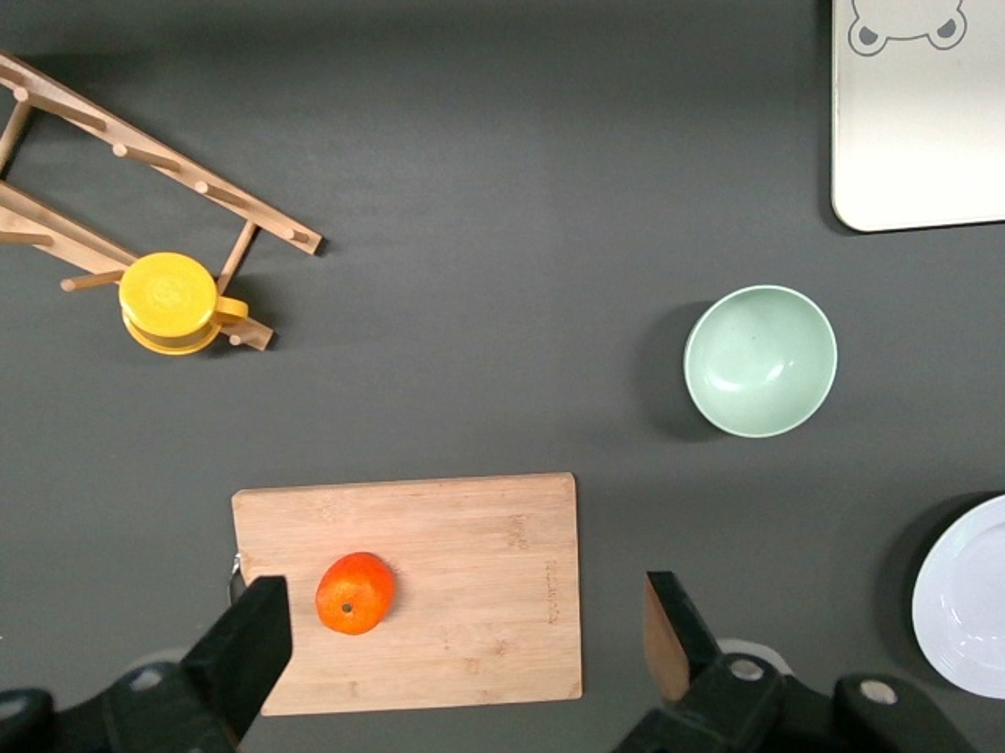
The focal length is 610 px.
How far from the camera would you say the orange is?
54.5 centimetres

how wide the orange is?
7.0 centimetres

